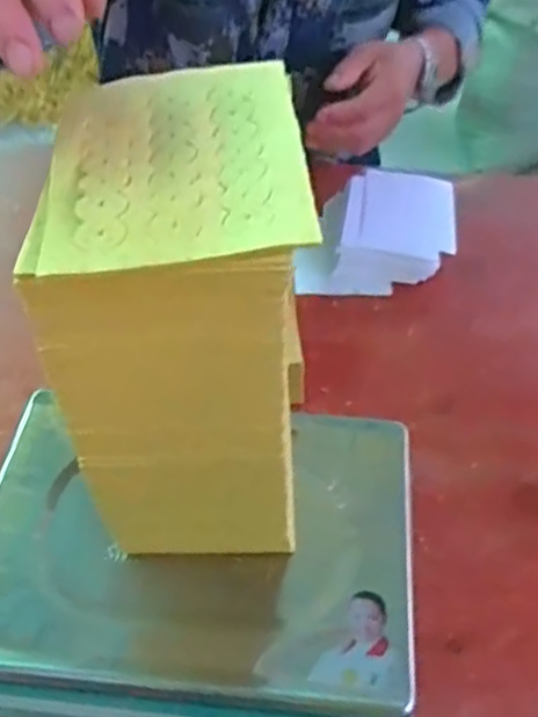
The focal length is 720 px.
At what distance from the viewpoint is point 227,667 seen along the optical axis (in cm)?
41.8

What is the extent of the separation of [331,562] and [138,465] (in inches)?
6.00

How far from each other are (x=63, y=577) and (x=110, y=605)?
0.117ft

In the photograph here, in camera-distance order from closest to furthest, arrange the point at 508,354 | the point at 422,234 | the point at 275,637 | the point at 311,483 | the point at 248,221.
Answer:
the point at 248,221, the point at 275,637, the point at 311,483, the point at 508,354, the point at 422,234

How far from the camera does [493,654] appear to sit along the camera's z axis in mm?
524

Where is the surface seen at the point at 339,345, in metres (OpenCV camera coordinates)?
(0.074, -0.012, 0.764)

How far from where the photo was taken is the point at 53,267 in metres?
0.298

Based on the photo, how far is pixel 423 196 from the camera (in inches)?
35.13

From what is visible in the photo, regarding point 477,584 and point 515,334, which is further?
point 515,334

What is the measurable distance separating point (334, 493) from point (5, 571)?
22.7 centimetres

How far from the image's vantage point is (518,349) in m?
0.752

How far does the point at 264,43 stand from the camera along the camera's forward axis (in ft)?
2.829

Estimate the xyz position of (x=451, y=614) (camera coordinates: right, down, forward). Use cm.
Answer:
(14.6, 20.4, 55.0)

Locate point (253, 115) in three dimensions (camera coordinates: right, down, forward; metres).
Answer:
(-0.008, -0.119, 0.374)

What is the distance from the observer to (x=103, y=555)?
1.520 feet

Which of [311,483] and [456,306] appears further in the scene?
[456,306]

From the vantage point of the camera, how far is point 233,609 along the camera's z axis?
444 mm

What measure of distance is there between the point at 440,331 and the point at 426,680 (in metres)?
0.387

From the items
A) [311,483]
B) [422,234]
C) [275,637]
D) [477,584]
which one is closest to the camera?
[275,637]

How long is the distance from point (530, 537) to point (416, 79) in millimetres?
509

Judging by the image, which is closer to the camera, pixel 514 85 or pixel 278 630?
pixel 278 630

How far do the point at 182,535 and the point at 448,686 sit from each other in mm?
237

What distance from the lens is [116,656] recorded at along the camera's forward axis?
1.384ft
